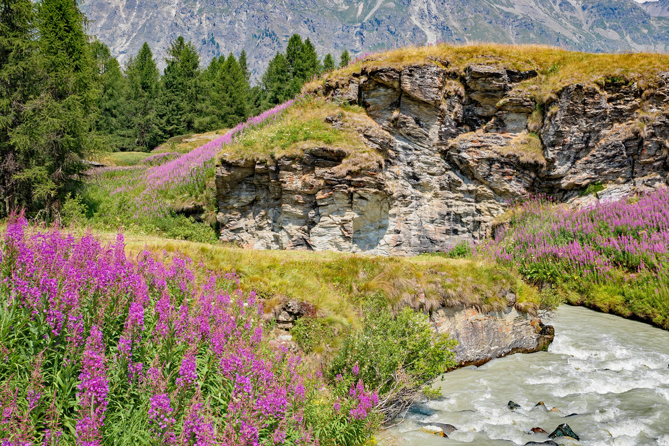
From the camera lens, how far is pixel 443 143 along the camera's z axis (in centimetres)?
2023

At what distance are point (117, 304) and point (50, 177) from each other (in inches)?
627

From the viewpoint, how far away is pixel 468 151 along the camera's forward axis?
1998 cm

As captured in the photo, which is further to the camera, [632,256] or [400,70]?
[400,70]

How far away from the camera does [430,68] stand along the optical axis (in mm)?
19823

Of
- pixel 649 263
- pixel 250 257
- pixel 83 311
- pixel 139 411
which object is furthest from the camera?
pixel 649 263

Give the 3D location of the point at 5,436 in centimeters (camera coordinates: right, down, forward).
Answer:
(-202, 132, 322)

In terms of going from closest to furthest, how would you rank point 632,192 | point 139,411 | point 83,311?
point 139,411, point 83,311, point 632,192

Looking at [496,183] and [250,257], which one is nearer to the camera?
[250,257]

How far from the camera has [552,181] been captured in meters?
19.5

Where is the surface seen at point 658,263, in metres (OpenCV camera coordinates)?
(9.29, 1.16, 12.34)

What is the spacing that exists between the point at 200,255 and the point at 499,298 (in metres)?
6.28

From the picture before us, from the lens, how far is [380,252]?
18.8 meters

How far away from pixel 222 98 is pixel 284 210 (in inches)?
1493

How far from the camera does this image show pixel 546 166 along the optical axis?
19.4m

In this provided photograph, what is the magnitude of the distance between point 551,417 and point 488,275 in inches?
140

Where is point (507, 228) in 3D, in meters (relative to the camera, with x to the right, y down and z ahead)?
(7.12, 0.21, 18.21)

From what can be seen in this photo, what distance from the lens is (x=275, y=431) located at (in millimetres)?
3905

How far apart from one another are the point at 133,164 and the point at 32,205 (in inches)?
766

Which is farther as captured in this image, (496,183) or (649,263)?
(496,183)

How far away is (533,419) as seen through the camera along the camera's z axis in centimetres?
704

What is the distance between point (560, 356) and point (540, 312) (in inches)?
106

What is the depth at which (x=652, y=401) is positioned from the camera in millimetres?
7350
